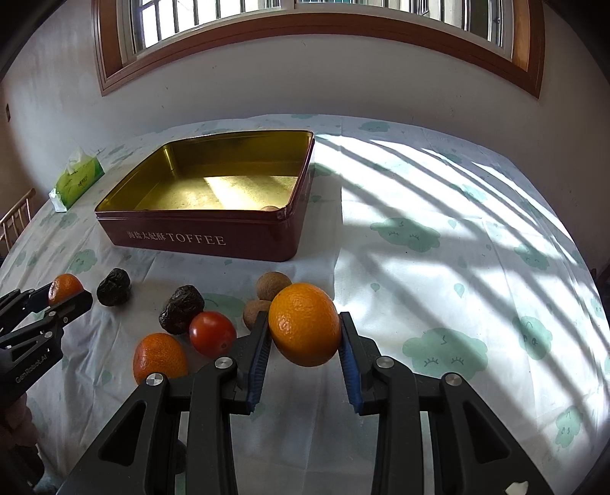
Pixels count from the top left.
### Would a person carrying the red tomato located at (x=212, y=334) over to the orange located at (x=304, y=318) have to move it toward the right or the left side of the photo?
right

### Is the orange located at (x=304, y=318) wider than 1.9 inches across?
no

